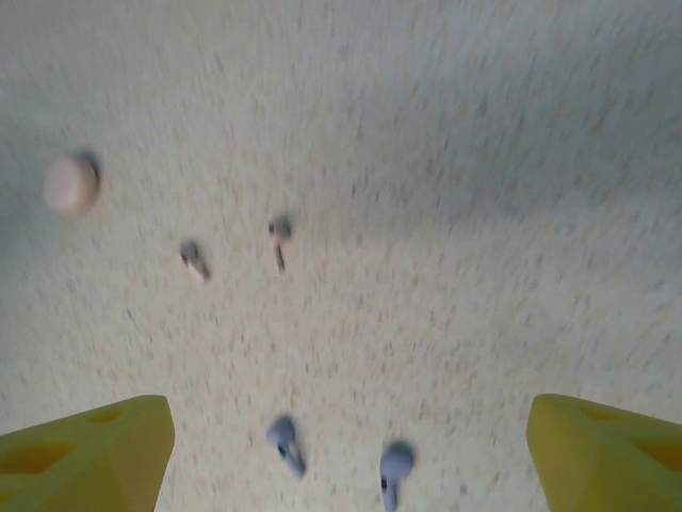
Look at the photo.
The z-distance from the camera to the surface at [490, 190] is 22.7 centimetres.
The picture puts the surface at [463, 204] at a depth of 23.2 centimetres.
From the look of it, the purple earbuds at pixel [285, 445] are 24.0 centimetres from the camera.
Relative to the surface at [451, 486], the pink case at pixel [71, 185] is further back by 12.1 centimetres.
